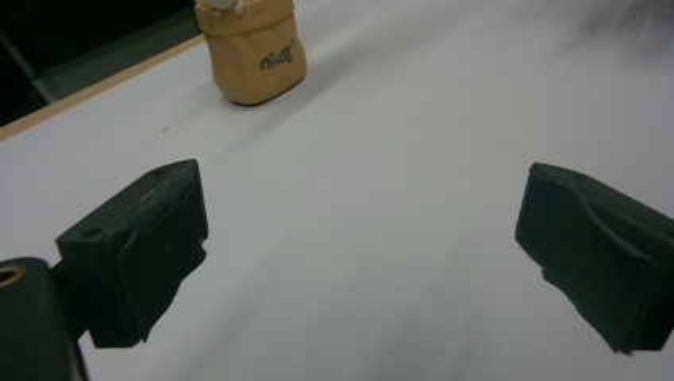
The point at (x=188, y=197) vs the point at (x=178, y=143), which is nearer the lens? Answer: The point at (x=188, y=197) sits closer.
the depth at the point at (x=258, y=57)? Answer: Approximately 27.4cm.
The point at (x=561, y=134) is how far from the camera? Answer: About 21.9cm from the camera.
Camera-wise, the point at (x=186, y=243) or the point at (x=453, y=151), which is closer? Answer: Going with the point at (x=186, y=243).
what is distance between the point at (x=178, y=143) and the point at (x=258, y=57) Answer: The distance is about 9.4cm.
